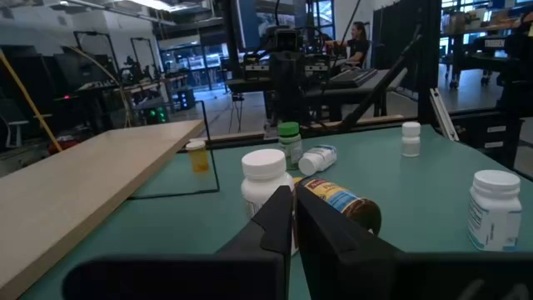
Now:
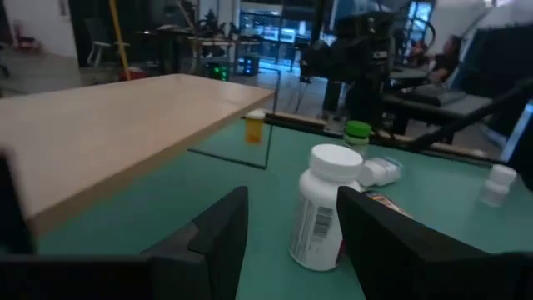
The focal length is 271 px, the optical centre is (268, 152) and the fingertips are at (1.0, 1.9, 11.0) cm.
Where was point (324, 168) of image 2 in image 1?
[255, 172]
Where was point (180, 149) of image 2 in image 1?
[123, 196]
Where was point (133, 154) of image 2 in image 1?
[79, 213]
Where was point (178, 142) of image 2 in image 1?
[119, 192]
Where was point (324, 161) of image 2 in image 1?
[252, 166]
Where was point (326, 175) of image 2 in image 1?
[259, 176]
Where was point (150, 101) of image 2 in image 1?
[86, 164]
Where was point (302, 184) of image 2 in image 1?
[244, 191]
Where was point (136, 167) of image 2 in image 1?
[85, 223]
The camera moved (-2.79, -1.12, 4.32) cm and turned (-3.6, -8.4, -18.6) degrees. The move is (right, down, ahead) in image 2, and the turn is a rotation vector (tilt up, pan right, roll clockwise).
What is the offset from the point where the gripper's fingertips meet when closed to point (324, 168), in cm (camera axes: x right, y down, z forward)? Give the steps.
Match in image 1: (255, 172)
Lens distortion: small
Corrected for the turn = (255, 172) rotated by (3.6, 8.4, 18.6) degrees = (291, 156)
Disparity in x = 291 - 324 = -33 px
Pixels from centre = 291 - 268 = 23 px
Depth = (focal length * move right - pixels from centre * move ahead) / disparity = (271 * (-2.79) - 23 * 4.32) / (-33) = (-756.09 - 99.36) / (-33) = -855.45 / (-33) = 25.9 cm
Right of the camera = (x - centre x) * depth / focal length = (324 - 268) * 25.9 / 271 = 5.4 cm
Down from the camera = (y - centre y) * depth / focal length = (168 - 152) * 25.9 / 271 = 1.5 cm
From the fingertips = (right, down, depth) - fingertips = (5.4, 1.5, 25.9) - (1.0, 1.9, 11.0) = (4.4, -0.4, 14.9) cm
Would closing now pinch that exact spot? no
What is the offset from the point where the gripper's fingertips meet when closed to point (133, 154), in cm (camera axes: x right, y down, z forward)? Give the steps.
Match in image 1: (79, 213)
Lens distortion: small
Corrected for the turn = (79, 213) rotated by (3.6, 8.4, 18.6) degrees = (127, 140)
Disparity in y = 140 - 154 = -14 px
Pixels from centre = 140 - 152 = -12 px
Depth = (focal length * move down - pixels from centre * move ahead) / disparity = (271 * (-1.12) - (-12) * 4.32) / (-14) = (-303.52 - (-51.84)) / (-14) = -251.68 / (-14) = 18.0 cm
Right of the camera = (x - centre x) * depth / focal length = (133 - 268) * 18.0 / 271 = -9.0 cm
Down from the camera = (y - centre y) * depth / focal length = (154 - 152) * 18.0 / 271 = 0.1 cm
From the fingertips = (right, down, depth) - fingertips = (-9.0, 0.1, 18.0) - (1.0, 1.9, 11.0) = (-10.0, -1.8, 7.0) cm
Would closing now pinch that exact spot? no
